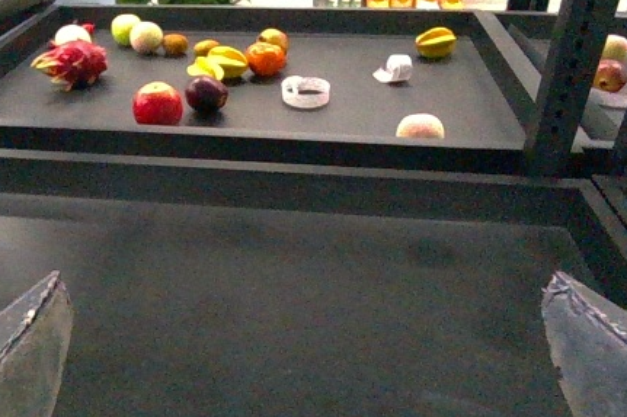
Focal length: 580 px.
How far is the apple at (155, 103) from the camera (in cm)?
107.7
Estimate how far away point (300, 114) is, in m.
1.149
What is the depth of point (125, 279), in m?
0.755
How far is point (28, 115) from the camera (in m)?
1.158
